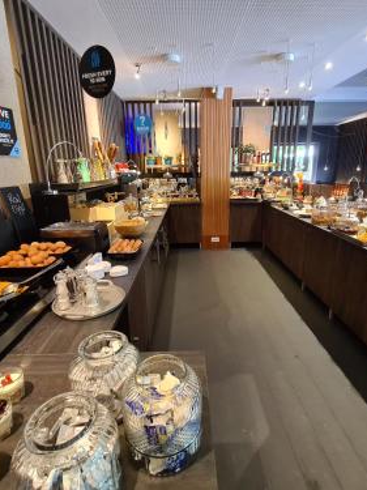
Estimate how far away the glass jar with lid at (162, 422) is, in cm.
62.4
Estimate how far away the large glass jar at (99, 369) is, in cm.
74.0
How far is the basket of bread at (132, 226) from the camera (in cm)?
251.4
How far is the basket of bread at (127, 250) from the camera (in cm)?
212.7
